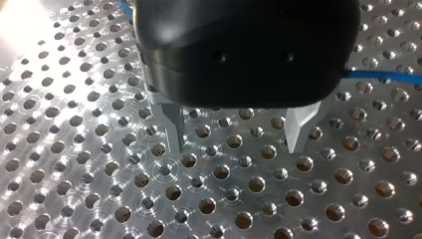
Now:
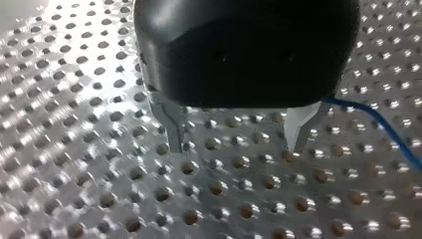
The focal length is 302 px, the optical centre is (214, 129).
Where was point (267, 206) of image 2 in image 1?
[348, 202]
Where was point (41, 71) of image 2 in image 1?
[54, 121]
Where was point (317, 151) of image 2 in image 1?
[374, 131]
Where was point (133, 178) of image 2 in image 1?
[204, 211]
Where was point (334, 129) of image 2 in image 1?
[382, 104]
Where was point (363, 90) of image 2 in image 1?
[393, 54]
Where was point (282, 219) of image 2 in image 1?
[367, 211]
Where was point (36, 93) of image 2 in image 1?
[60, 147]
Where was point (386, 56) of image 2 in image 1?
[401, 13]
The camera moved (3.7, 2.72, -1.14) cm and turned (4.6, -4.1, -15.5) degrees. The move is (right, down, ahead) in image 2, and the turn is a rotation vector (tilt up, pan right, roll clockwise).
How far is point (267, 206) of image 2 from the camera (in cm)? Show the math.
Same point in image 1: (348, 202)
Lens distortion: small
Without the rotation = (348, 202) rotated by (-4.6, 4.1, 15.5) degrees = (349, 270)
Parallax in x = 349 − 267 = 82 px
Pixels from centre = 349 − 214 = 135 px
Depth = (focal length × move right − pixels from centre × move ahead) / parallax = (302 × 3.7 − 135 × (-1.14)) / 82 = (1117.4 − (-153.9)) / 82 = 1271.3 / 82 = 15.5 cm
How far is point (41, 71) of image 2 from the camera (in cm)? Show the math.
Same point in image 1: (54, 121)
Lens distortion: small
Without the rotation = (54, 121) rotated by (-4.6, 4.1, 15.5) degrees = (85, 107)
Parallax in x = 85 − 41 = 44 px
Pixels from centre = 85 − 214 = -129 px
Depth = (focal length × move right − pixels from centre × move ahead) / parallax = (302 × 3.7 − (-129) × (-1.14)) / 44 = (1117.4 − 147.06) / 44 = 970.34 / 44 = 22.1 cm
